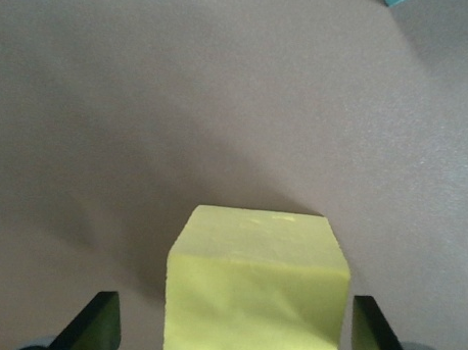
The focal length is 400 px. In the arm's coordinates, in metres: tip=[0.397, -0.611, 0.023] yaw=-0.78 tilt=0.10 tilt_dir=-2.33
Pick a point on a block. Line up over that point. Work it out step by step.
Block: at (253, 315)
Going straight down, the gripper lands at: (236, 315)
Offset right in the image ≈ 0.008 m
Offset up in the image ≈ 0.018 m
Image right, in the arm's axes = (cos(yaw), sin(yaw)) = (cos(-0.78), sin(-0.78)) = (0.711, -0.703)
Image up, in the arm's axes = (-sin(yaw), cos(yaw)) = (0.703, 0.711)
Move = offset right × image right + offset up × image up = 0.008 × (0.711, -0.703) + 0.018 × (0.703, 0.711) = (0.018, 0.007) m
Target = tip + move = (0.397, -0.611) + (0.018, 0.007) = (0.415, -0.604) m
Distance to move = √(0.018² + 0.007²) = 0.019 m
Lined up to begin with (within 0.02 m)? 0.019 < 0.02, so yes
